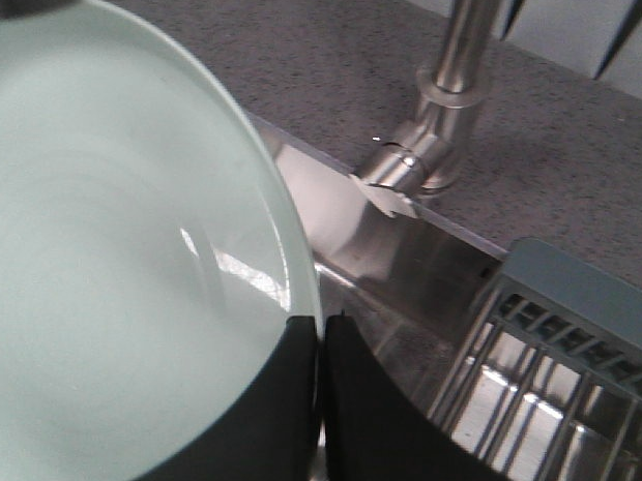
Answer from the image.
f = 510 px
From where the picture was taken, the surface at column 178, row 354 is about 0.156 m away.
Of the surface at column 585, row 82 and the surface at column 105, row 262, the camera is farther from the surface at column 585, row 82.
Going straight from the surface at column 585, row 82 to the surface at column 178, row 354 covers 0.396 m.
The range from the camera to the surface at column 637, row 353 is 0.323 m.
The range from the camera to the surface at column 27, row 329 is 0.166 m.
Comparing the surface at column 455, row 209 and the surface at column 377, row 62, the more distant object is the surface at column 377, row 62.
